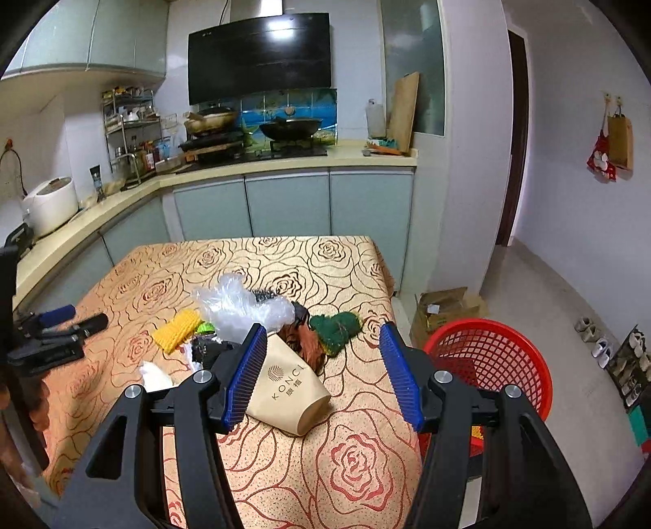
How much farther the basket at x=488, y=366 is than point x=214, y=395 from the camera: twenty-six centimetres.
How much farther the plastic bag at x=240, y=304 is than the cup at x=287, y=387 from the camera: five centimetres.
How much farther point x=226, y=125 is than the desk at x=285, y=468 from the camera: eighty-eight centimetres.
How much farther the dark green scrubber at x=336, y=328 is than point x=263, y=444 from the camera: ten centimetres.
How much farther point x=123, y=242 is than point x=422, y=358 from the camera: sixty-three centimetres.
